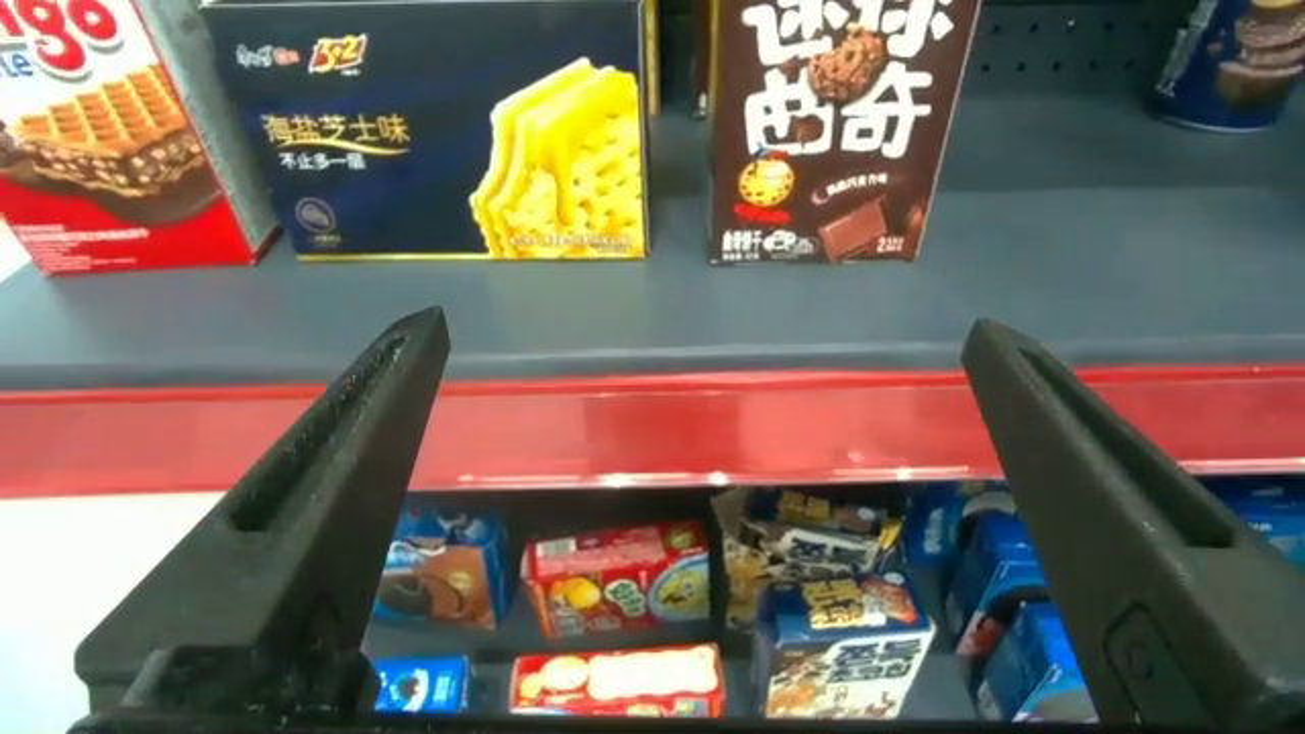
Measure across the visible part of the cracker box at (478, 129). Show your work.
Real size: about 15.8 cm
Opposite edges: (245, 129), (643, 129)
Size in pixels = 643 - 245 = 398 px
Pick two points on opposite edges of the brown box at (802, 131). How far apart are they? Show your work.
Real size: about 8.8 cm
Opposite edges: (712, 131), (947, 131)
Size in pixels = 947 - 712 = 235 px
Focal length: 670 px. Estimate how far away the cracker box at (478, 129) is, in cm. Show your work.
Depth = focal length * real size / size in pixels = 670 * 15.8 / 398 = 26.6 cm
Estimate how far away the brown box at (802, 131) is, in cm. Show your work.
Depth = focal length * real size / size in pixels = 670 * 8.8 / 235 = 25.1 cm
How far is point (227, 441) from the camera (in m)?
0.244
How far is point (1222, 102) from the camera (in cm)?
39.1
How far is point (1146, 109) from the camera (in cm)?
43.4
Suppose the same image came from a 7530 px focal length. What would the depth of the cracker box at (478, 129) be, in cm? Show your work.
Depth = focal length * real size / size in pixels = 7530 * 15.8 / 398 = 298.9 cm
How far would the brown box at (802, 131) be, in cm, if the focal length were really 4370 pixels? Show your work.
Depth = focal length * real size / size in pixels = 4370 * 8.8 / 235 = 163.6 cm
